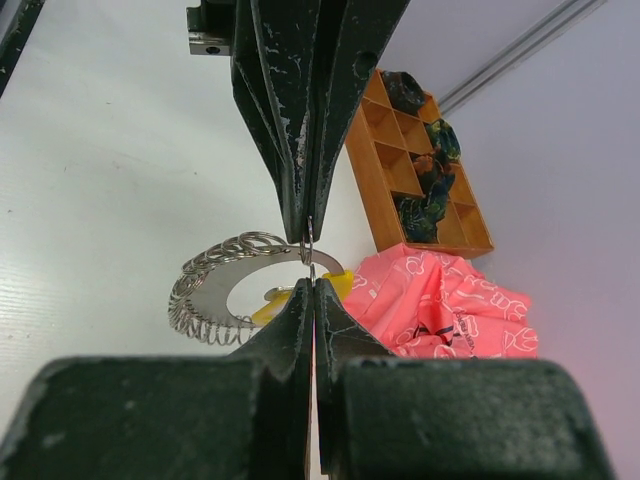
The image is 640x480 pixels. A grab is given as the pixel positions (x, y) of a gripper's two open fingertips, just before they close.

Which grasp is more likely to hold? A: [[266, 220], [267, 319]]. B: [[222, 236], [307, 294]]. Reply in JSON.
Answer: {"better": "A", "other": "slips"}

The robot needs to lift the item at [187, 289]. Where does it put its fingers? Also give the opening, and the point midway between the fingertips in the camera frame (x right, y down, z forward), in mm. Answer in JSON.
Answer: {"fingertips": [[278, 234], [282, 318]], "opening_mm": 46, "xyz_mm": [-20, 17, 201]}

